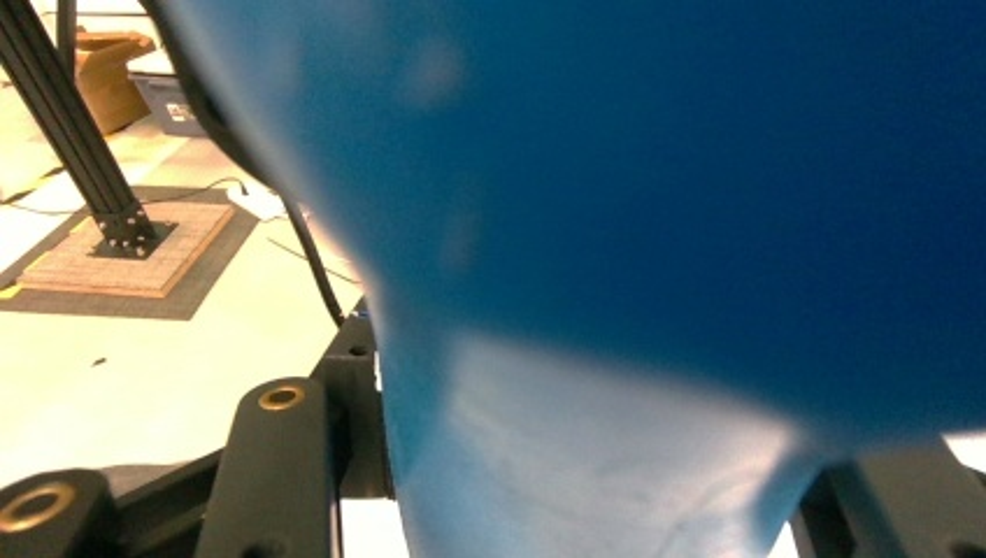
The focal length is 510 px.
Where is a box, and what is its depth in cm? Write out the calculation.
Location: (103, 49)
Edges: (111, 131), (116, 34)
Span in the image = √((116 - 111)² + (131 - 34)²) = 97 px
Physical span ≈ 39.6 cm
Distance from the camera = focal length × physical span / span in the image = 510 × 39.6 / 97 = 208.2 cm
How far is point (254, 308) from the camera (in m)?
1.31
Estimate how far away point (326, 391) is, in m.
0.09
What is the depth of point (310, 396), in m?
0.08
